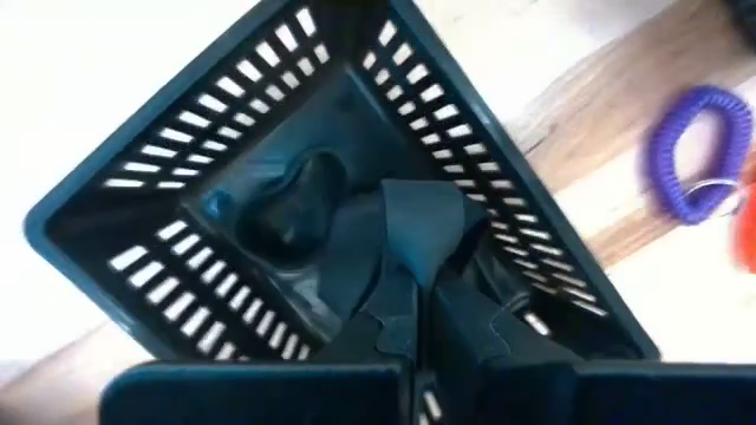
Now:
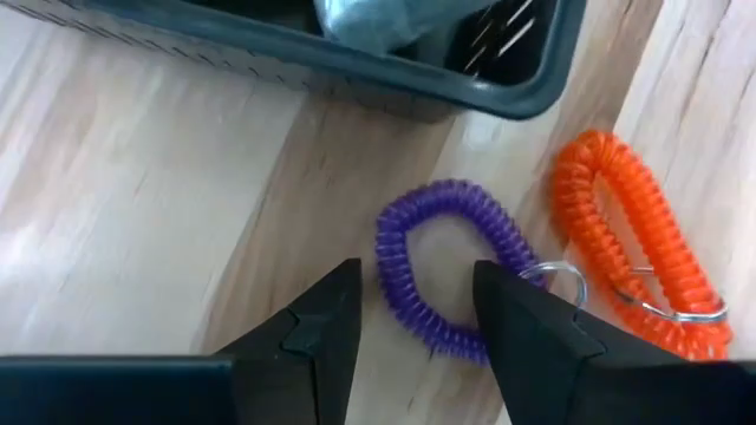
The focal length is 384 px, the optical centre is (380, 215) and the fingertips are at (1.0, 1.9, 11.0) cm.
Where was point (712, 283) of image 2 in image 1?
out of view
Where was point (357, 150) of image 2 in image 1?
[708, 41]
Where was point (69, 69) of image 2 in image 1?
out of view
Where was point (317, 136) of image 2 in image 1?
[683, 22]
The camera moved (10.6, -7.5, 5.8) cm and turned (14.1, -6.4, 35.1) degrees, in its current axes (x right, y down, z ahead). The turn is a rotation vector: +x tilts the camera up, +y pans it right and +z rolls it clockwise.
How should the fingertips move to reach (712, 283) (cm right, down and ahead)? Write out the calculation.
Match in image 1: out of view, so can't triangulate
Estimated depth: about 10.6 cm
Right of the camera = (x - centre x) * depth / focal length = (712 - 380) * 10.6 / 384 = 9.2 cm
Down from the camera = (y - centre y) * depth / focal length = (283 - 215) * 10.6 / 384 = 1.9 cm
Offset = (right, down, depth) - fingertips = (9.2, 1.9, 10.6) - (1.0, 1.9, 11.0) = (8.2, 0.0, -0.4) cm
If I closed now, would that point be between the fingertips? no
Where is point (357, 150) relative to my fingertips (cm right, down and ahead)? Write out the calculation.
Match in image 1: (708, 41)
Lens distortion: small
With the camera's turn undone = (708, 41) rotated by (-14.1, 6.4, -35.1) degrees = (605, -25)
Parallax in x = 605 - 357 = 248 px
Pixels from centre = 605 - 380 = 225 px
Depth = (focal length * move right - pixels from centre * move ahead) / parallax = (384 * 10.6 - 225 * 5.8) / 248 = (4070.4 - 1305) / 248 = 2765.4 / 248 = 11.2 cm
Right of the camera = (x - centre x) * depth / focal length = (357 - 380) * 11.2 / 384 = -0.7 cm
Down from the camera = (y - centre y) * depth / focal length = (150 - 215) * 11.2 / 384 = -1.9 cm
Offset = (right, down, depth) - fingertips = (-0.7, -1.9, 11.2) - (1.0, 1.9, 11.0) = (-1.7, -3.8, 0.2) cm
If I closed now, would that point be between the fingertips? no
